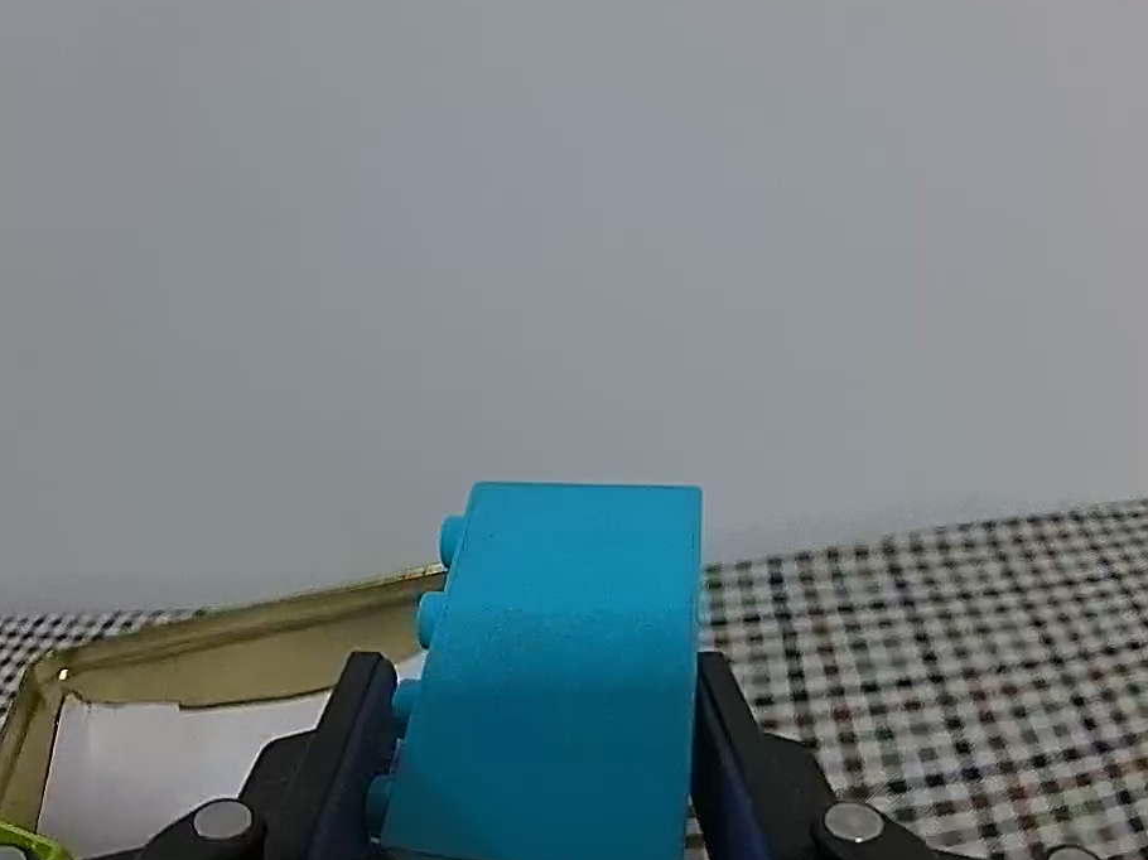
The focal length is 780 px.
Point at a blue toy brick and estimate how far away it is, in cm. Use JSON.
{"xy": [539, 790], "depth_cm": 9.4}
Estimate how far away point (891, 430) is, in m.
0.315
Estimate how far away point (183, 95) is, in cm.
25.3
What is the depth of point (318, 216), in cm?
27.8
